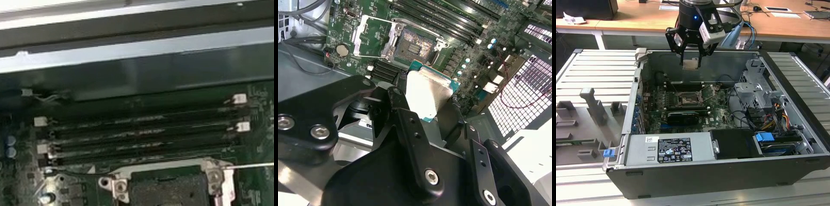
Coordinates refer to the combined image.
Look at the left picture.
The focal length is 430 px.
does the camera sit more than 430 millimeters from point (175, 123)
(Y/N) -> N
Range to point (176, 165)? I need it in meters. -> 0.317 meters
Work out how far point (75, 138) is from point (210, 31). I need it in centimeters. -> 17.3 centimeters
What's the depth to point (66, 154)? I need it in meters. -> 0.322 meters
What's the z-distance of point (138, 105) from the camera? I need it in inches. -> 12.8 inches
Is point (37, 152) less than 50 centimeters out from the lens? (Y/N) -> Y
